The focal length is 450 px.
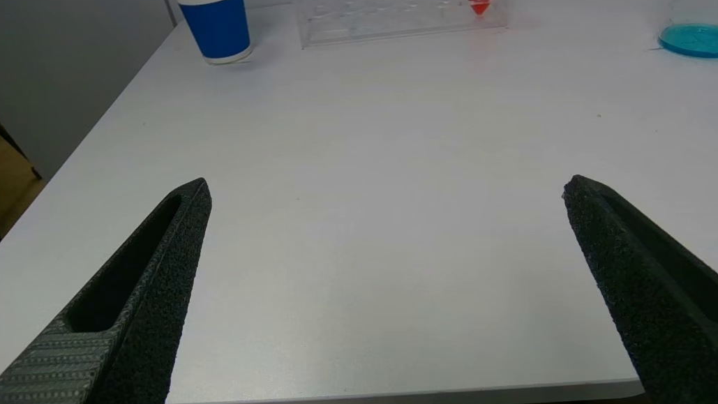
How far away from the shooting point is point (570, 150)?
0.327m

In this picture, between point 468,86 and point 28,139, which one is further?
point 28,139

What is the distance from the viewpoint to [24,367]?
0.070 m

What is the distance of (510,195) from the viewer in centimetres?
30.0

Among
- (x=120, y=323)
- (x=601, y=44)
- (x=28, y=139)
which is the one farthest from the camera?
(x=28, y=139)

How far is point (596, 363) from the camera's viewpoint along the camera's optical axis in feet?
0.689

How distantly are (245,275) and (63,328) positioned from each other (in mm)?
203

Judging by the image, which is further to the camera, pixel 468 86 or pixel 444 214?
pixel 468 86

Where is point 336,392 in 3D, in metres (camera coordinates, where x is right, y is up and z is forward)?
(-0.011, -0.092, 0.216)

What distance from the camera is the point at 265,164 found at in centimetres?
35.9

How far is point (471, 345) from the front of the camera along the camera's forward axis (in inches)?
8.87

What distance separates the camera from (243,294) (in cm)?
26.7

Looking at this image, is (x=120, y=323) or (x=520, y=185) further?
(x=520, y=185)

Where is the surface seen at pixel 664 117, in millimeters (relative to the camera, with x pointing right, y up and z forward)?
(233, 64, 340)

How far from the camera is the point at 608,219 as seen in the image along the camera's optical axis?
0.336 ft

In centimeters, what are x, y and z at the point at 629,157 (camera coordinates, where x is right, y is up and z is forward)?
(18.8, 3.1, 31.2)

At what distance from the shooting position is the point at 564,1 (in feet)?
1.727

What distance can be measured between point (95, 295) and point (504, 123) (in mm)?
332

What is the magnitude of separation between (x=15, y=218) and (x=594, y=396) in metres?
2.032

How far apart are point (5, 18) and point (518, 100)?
2.743 ft

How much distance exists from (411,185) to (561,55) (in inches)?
9.16

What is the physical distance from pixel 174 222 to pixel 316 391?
14.6cm

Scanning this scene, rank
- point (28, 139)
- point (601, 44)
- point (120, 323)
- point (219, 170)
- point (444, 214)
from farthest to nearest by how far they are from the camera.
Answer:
point (28, 139), point (601, 44), point (219, 170), point (444, 214), point (120, 323)
